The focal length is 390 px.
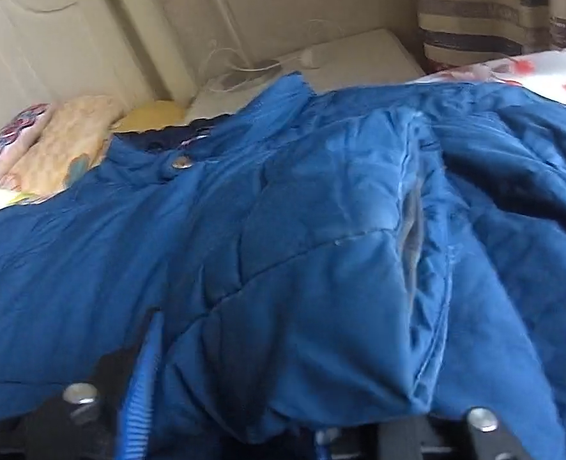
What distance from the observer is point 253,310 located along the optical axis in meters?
0.084

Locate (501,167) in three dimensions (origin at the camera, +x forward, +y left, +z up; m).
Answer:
(0.151, -0.095, 0.026)

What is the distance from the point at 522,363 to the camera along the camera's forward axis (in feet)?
0.325

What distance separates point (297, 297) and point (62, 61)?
1.159 meters

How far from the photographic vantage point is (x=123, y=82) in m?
0.974

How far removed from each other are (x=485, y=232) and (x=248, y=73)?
2.844 ft

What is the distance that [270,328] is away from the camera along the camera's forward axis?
80 mm

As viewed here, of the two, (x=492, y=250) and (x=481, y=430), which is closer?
(x=481, y=430)

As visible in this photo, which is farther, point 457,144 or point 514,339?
point 457,144

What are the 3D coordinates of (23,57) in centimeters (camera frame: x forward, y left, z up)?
(90.8, 75.2, 52.2)

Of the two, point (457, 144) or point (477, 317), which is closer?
point (477, 317)

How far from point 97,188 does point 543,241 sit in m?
0.313

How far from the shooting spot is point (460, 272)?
13.0 cm

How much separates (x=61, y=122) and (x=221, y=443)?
101.3cm

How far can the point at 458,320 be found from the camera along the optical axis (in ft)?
0.383

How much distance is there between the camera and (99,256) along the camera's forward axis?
0.173 m

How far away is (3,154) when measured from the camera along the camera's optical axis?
76.4 centimetres
